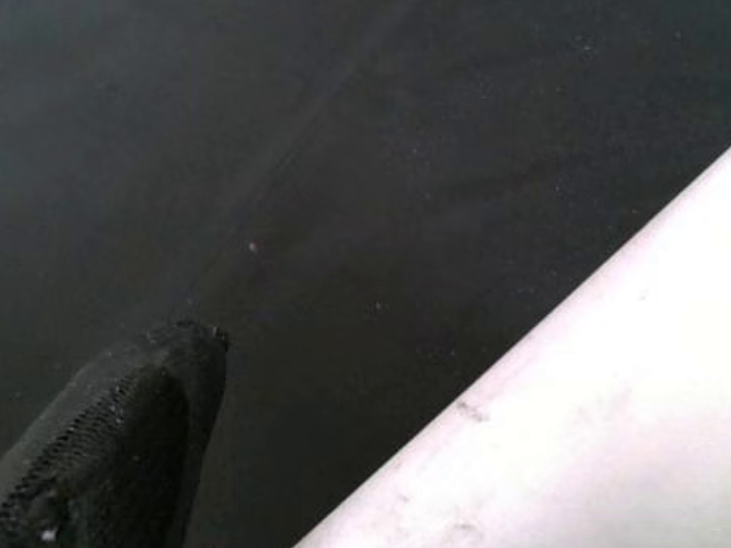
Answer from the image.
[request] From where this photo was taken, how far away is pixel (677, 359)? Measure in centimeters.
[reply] Approx. 6.3 cm
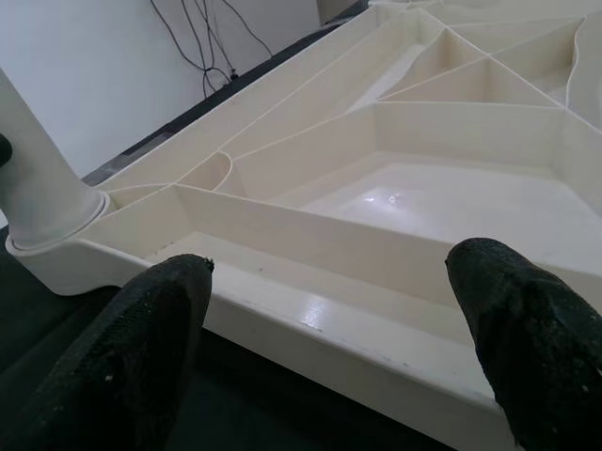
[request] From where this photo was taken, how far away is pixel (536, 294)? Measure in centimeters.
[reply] Approx. 6.8 cm
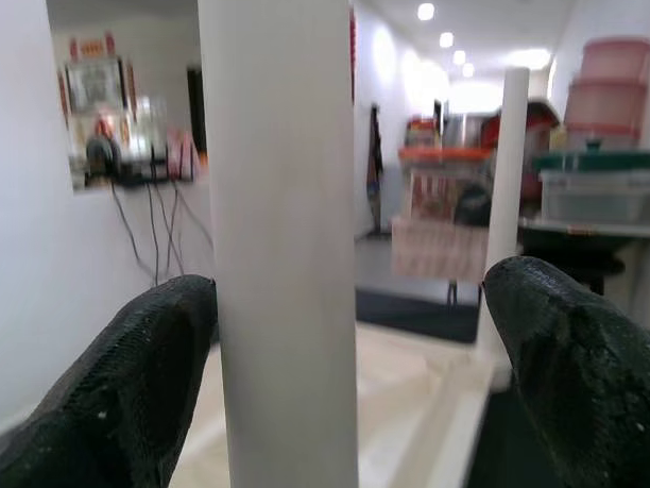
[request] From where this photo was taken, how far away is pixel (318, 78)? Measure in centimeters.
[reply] Approx. 8.3 cm
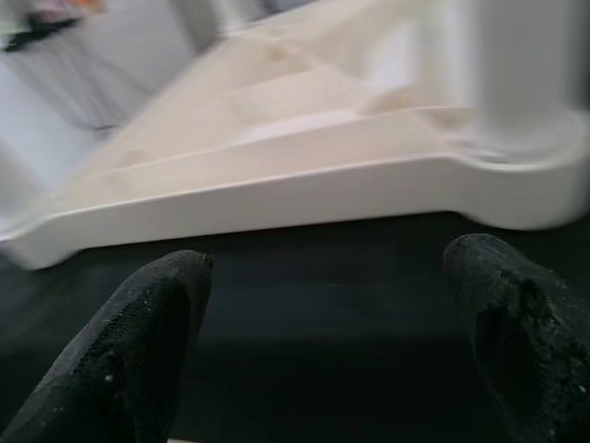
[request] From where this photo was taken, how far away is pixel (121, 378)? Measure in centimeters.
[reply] Approx. 6.1 cm
